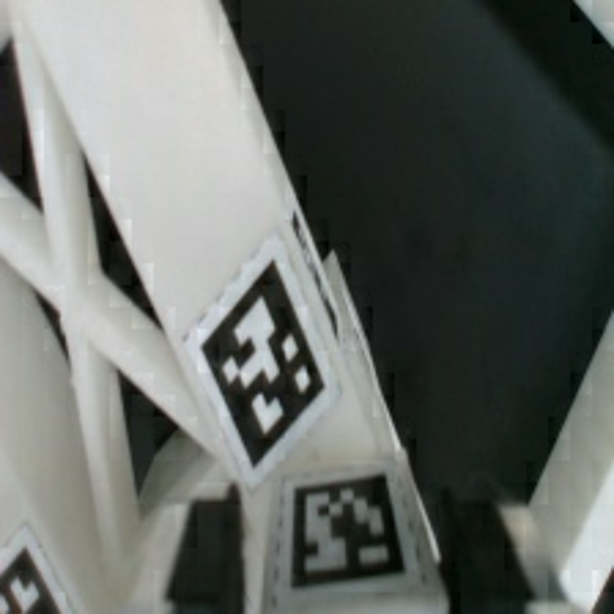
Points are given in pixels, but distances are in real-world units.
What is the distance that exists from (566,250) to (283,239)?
163 mm

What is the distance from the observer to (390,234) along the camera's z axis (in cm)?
19.5

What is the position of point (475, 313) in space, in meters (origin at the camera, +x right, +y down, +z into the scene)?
(0.077, 0.003, 0.203)

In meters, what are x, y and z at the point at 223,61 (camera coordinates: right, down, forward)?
(-0.018, -0.027, 0.088)

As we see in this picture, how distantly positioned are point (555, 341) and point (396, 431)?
79 mm

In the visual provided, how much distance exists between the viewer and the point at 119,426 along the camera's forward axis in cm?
11.8

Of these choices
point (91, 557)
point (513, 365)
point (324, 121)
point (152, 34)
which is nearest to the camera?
point (152, 34)

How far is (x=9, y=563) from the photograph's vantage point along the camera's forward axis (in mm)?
104

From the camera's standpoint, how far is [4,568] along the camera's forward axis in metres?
0.104

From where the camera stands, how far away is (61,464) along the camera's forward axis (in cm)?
11.3

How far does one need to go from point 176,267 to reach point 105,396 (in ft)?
0.117

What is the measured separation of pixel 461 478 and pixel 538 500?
3.8cm

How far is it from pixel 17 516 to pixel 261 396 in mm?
61

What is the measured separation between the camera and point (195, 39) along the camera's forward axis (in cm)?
8.7

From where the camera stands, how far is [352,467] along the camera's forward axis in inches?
3.67

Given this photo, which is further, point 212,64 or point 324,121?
point 324,121

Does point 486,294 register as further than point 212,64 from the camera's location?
Yes

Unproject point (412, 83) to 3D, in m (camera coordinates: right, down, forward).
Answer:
(0.043, -0.052, 0.184)

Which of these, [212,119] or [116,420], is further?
[116,420]

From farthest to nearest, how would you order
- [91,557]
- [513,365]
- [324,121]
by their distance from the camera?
[513,365] → [324,121] → [91,557]

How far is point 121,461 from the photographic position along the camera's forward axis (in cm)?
11.7

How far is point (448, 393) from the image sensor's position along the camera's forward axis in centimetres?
21.0

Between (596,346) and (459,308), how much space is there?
0.069m
